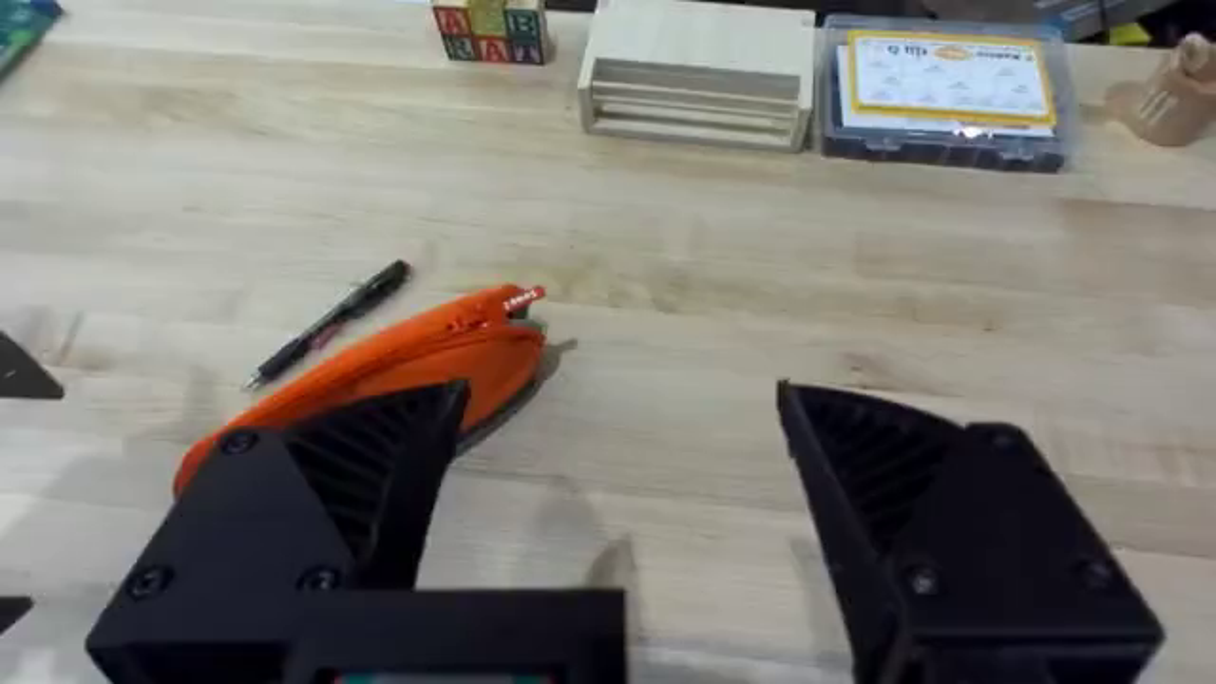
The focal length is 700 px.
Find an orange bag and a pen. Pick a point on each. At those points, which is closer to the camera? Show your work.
Orange bag: at (462, 342), depth ≈ 41.3 cm
Pen: at (386, 282), depth ≈ 52.1 cm
Compare the depths: 41.3 < 52.1
Closer: orange bag
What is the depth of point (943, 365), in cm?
49.2
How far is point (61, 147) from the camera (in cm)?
59.8
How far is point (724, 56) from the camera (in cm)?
55.8
